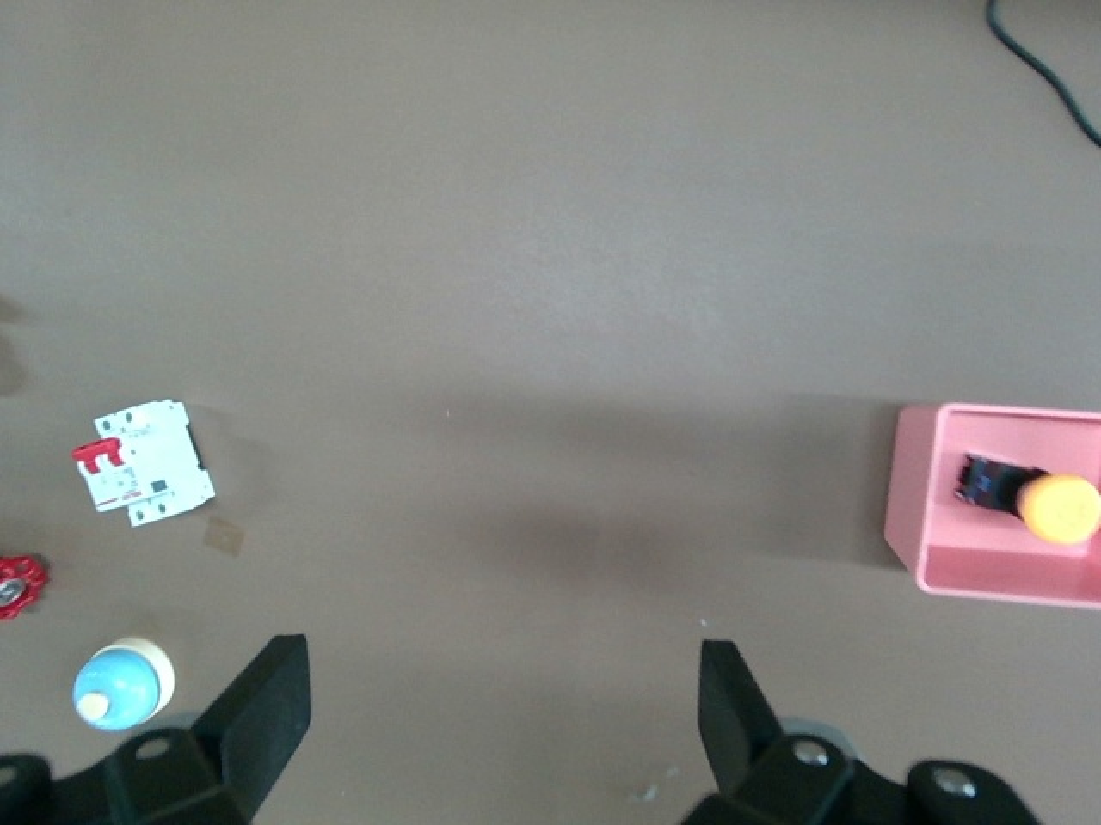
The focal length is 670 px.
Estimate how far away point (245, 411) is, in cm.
47.4
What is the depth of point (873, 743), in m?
0.46
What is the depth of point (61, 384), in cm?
48.6
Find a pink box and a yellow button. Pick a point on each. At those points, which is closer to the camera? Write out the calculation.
Pink box: pixel (960, 549), depth ≈ 43.5 cm
Yellow button: pixel (1057, 506), depth ≈ 35.3 cm
Compare the depths: 35.3 < 43.5
Closer to the camera: yellow button
